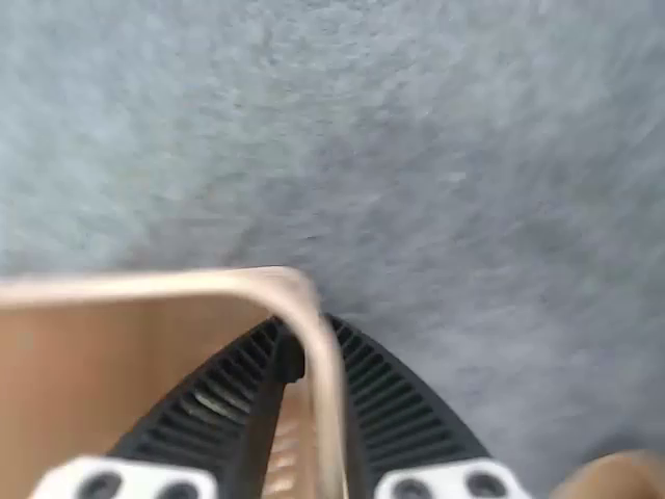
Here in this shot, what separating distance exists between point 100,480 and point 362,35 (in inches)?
9.26

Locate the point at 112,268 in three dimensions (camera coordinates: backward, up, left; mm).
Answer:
(-268, -11, 131)

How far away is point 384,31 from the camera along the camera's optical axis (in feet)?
0.806

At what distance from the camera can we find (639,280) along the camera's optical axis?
20.6 cm

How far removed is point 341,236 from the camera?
0.785 feet

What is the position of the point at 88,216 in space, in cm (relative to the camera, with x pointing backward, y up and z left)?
(-27.6, 2.0, 14.9)

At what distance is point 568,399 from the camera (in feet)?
0.680

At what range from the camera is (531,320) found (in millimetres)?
214

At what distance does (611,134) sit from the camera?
214 millimetres

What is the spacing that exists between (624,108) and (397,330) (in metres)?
0.146

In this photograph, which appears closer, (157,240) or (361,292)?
(361,292)

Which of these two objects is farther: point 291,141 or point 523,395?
point 291,141

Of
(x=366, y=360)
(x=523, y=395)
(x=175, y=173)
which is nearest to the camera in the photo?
(x=366, y=360)

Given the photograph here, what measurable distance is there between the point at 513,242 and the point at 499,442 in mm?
91

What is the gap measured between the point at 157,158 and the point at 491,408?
0.726 feet

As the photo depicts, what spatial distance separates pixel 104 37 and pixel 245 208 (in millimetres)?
148

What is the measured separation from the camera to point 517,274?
0.218 m

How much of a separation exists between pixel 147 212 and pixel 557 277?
8.60 inches

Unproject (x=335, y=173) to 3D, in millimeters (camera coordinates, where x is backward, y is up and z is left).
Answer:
(-244, 40, 4)

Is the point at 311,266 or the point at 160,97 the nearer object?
the point at 311,266

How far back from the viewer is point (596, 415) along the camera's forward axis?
20.4 centimetres

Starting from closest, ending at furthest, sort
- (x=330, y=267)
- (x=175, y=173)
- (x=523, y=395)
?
(x=523, y=395), (x=330, y=267), (x=175, y=173)

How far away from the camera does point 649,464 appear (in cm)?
19.8
